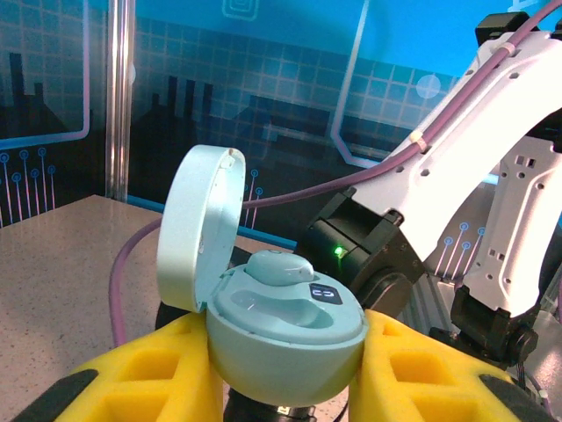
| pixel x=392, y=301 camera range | 218 mm |
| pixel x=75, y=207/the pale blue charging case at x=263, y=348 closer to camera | the pale blue charging case at x=263, y=348 |
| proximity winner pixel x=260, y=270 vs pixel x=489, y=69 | pixel x=260, y=270 |
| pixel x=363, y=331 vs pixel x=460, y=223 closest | pixel x=363, y=331 |
